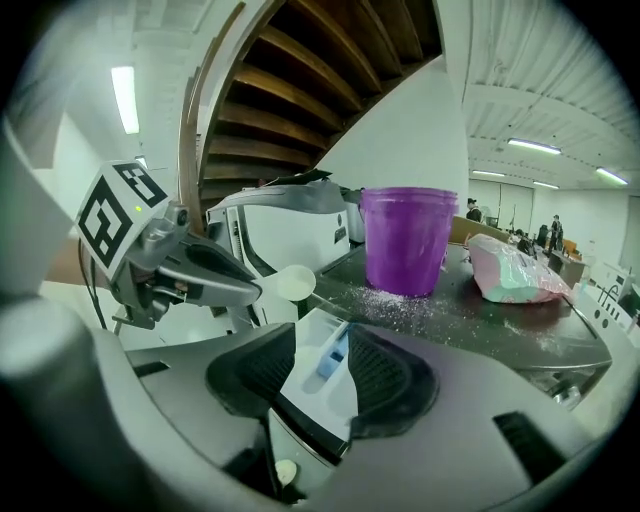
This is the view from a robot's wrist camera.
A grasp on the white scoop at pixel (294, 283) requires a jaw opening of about 2.2 inches.
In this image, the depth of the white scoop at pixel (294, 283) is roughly 7.1 inches.
